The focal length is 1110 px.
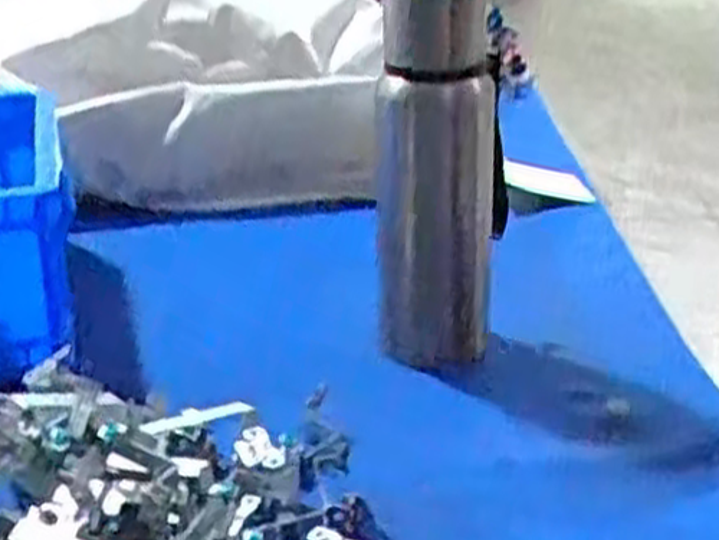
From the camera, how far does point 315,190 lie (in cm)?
96.4

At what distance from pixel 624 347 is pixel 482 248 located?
0.111 metres

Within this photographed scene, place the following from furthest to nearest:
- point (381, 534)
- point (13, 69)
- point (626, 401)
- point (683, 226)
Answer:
point (683, 226) > point (13, 69) > point (626, 401) > point (381, 534)

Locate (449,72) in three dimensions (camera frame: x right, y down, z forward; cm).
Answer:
(5.0, -11.1, 61.9)

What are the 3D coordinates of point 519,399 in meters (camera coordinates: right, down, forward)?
(0.095, 0.076, 0.651)

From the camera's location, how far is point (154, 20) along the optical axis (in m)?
0.932

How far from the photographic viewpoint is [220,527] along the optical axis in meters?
0.554

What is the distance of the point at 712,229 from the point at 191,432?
6.212ft

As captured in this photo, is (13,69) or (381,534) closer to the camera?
(381,534)

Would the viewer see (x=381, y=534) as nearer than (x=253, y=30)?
Yes

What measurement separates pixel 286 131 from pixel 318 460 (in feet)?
1.363

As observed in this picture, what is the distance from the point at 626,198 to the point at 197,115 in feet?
4.967

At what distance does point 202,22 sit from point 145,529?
51.9cm

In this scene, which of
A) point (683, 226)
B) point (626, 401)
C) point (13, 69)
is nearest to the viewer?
point (626, 401)

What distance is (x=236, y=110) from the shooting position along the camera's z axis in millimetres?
908

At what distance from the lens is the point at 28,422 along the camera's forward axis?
56.1 cm

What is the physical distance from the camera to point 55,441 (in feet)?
1.815

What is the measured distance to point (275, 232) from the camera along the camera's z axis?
899 millimetres

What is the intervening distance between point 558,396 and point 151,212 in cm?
38.6

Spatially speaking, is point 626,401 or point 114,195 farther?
point 114,195

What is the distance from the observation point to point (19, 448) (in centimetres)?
53.6

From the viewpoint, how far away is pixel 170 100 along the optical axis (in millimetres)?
877

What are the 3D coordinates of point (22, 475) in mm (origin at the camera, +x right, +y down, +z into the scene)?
(-157, 96, 536)
